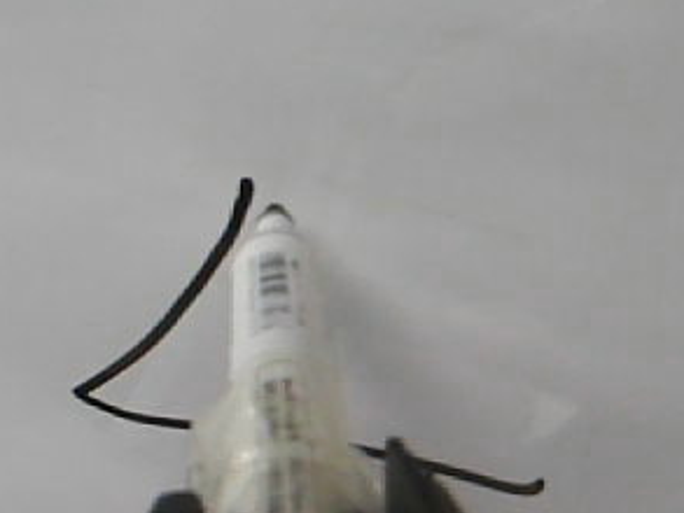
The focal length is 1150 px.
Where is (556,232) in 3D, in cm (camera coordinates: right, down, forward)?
(3.9, -0.4, 21.1)

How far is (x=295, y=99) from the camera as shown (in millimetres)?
219

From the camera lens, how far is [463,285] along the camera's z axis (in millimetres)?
224

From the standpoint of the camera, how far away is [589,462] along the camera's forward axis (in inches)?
9.11

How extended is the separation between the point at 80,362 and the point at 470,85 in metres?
0.125

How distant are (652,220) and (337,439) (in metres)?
0.098

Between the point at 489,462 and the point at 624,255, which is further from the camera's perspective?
the point at 489,462

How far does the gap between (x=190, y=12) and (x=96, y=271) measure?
7.0 cm

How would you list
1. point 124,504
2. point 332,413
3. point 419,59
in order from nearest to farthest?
1. point 332,413
2. point 419,59
3. point 124,504

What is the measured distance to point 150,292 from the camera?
0.841 feet

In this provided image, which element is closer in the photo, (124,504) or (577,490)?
(577,490)

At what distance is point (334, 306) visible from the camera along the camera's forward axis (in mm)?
238

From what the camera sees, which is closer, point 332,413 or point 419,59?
point 332,413

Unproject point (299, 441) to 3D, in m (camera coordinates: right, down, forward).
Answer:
(-0.004, 0.020, 0.121)

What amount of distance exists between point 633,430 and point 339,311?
0.204 feet

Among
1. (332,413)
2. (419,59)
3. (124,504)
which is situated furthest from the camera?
(124,504)

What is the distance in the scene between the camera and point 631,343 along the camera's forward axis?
0.706ft

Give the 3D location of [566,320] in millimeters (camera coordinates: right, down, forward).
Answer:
(42, 12, 218)

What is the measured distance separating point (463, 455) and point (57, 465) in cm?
11.5

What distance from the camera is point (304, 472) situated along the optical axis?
11.4 cm

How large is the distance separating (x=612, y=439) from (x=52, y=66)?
0.445 ft

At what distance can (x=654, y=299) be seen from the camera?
0.687 ft

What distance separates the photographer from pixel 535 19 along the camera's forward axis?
19.5cm
